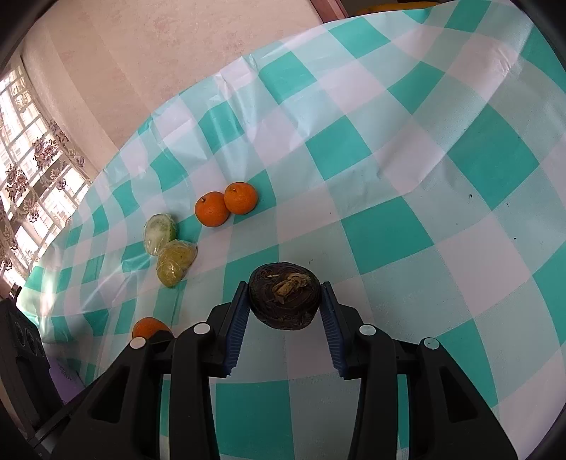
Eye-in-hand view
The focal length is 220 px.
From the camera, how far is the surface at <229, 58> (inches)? 19.7 inches
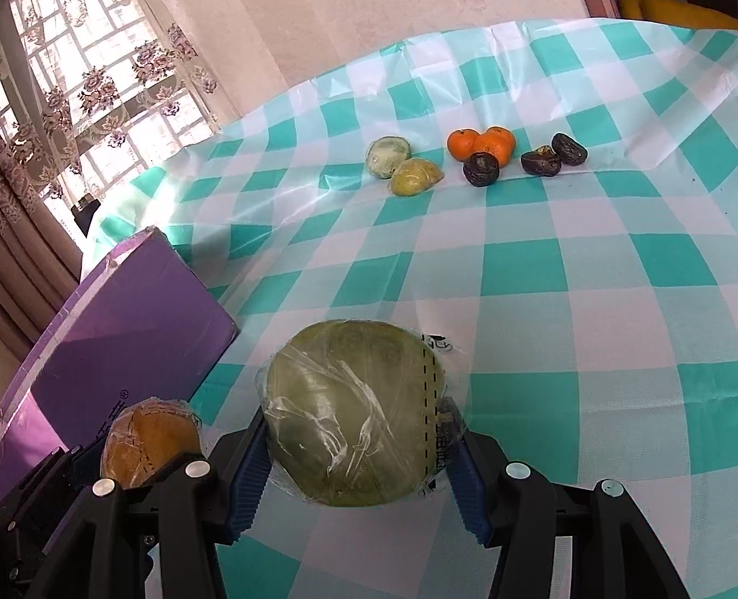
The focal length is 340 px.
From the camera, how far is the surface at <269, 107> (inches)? 19.6 inches
